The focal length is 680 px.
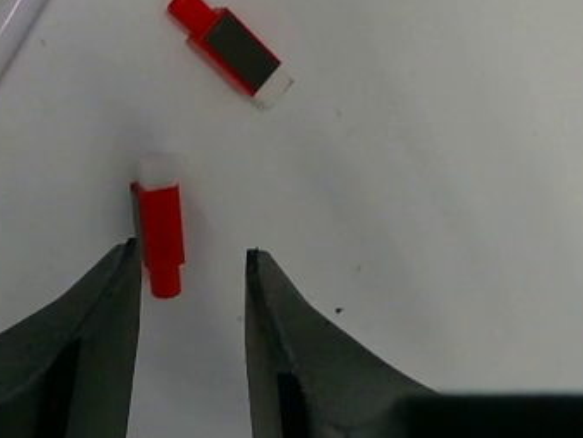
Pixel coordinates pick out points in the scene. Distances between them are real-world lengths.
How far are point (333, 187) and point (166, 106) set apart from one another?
0.204ft

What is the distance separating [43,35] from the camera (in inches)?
6.73

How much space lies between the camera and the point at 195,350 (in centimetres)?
21.5

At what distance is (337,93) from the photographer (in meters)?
0.21

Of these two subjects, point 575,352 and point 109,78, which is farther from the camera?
point 575,352

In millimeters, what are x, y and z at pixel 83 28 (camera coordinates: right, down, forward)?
(-56, -51, 175)

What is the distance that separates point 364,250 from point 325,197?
0.03 meters

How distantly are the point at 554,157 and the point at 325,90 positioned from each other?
0.327 ft

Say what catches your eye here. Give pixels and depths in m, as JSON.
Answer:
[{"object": "red cap", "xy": [157, 235], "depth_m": 0.188}]

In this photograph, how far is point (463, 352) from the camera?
0.866 feet

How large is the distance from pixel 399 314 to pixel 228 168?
86 millimetres

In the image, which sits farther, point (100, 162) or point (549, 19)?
point (549, 19)

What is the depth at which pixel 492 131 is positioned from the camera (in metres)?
0.24

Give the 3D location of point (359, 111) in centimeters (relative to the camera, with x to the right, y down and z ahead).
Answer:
(2.1, -3.5, 21.8)

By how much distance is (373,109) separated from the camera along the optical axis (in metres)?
0.22

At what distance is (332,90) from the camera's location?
0.695 feet

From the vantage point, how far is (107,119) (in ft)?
0.60

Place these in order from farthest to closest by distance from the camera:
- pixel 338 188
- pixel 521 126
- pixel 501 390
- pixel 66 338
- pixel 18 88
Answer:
pixel 501 390 > pixel 521 126 > pixel 338 188 > pixel 18 88 > pixel 66 338
